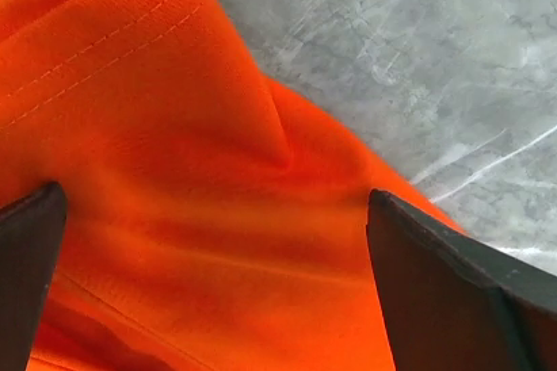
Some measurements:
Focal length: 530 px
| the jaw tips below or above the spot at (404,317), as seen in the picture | above |
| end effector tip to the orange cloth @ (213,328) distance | 5 centimeters |
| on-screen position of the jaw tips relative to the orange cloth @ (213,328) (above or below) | above |
